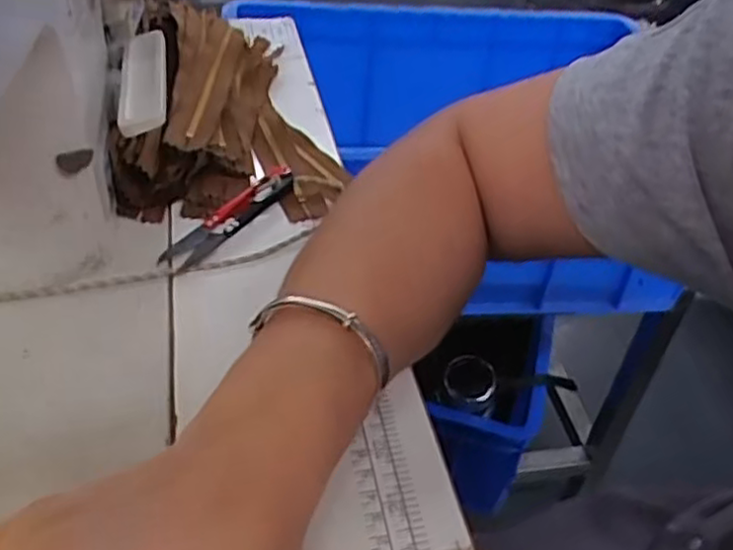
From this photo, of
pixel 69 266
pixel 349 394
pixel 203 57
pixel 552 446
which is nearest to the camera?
pixel 349 394

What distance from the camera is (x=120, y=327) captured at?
354 mm

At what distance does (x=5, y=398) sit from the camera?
1.034 ft

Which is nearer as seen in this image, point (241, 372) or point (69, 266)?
point (241, 372)

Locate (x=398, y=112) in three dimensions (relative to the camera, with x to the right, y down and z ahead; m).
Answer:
(0.041, -0.206, 0.912)

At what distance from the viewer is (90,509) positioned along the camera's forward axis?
21.8cm

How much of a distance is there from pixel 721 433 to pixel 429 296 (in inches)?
36.28

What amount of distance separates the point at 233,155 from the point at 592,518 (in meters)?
0.35

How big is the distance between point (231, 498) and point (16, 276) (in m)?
0.19

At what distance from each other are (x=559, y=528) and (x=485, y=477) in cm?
36.1

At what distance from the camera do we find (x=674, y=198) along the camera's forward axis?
295 mm

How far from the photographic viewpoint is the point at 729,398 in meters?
1.07

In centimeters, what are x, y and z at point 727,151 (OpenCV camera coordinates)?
(13.9, -4.7, 27.7)

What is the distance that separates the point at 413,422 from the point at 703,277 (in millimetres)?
148

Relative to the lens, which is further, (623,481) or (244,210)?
(623,481)

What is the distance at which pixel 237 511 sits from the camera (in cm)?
22.3

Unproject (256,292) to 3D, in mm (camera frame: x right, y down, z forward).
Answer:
(-59, 9, 384)

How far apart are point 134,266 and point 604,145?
242 mm

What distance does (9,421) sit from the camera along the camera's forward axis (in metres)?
0.31

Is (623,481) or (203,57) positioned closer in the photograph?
(203,57)

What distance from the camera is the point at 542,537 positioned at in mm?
498

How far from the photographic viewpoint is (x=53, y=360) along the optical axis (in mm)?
332

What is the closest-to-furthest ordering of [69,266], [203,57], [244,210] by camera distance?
1. [69,266]
2. [244,210]
3. [203,57]
